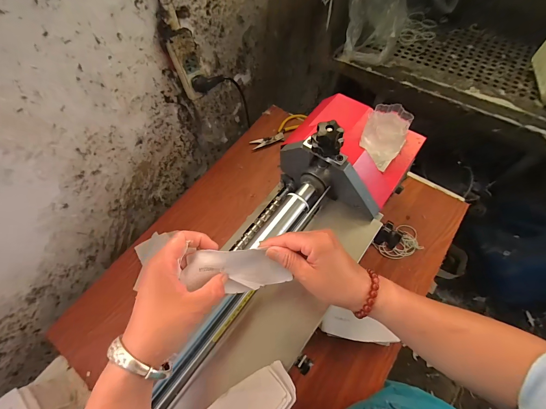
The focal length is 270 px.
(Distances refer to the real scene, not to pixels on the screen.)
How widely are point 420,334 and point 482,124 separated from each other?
0.937 metres

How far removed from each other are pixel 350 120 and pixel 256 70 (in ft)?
1.523

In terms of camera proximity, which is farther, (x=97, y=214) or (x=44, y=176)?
(x=97, y=214)

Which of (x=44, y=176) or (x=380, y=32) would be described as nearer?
(x=44, y=176)

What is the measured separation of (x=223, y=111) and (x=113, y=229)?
18.41 inches

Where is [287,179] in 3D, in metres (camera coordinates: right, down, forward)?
(0.029, -0.052, 0.538)

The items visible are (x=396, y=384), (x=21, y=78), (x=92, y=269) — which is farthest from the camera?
(x=92, y=269)

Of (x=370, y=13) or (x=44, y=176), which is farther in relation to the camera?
(x=370, y=13)

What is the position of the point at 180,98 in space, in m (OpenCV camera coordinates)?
(-0.231, -0.266, 0.668)

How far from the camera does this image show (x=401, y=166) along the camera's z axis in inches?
19.51

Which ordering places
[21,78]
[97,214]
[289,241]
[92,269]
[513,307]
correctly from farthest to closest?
[513,307]
[92,269]
[97,214]
[21,78]
[289,241]

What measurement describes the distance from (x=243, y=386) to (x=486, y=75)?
0.937 meters

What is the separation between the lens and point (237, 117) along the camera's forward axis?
2.994 ft

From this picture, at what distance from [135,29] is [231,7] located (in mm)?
273

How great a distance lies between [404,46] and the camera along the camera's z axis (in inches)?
31.73

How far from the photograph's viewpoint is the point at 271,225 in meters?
0.420

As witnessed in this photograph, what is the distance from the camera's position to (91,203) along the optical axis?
2.027 ft

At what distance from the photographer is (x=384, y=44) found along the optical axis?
784 mm

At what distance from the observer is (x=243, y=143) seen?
0.771 meters

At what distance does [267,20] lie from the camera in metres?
0.794

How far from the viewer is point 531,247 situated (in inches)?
37.19

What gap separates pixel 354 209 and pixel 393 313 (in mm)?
206

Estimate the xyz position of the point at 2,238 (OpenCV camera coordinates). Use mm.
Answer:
(-507, 64, 499)
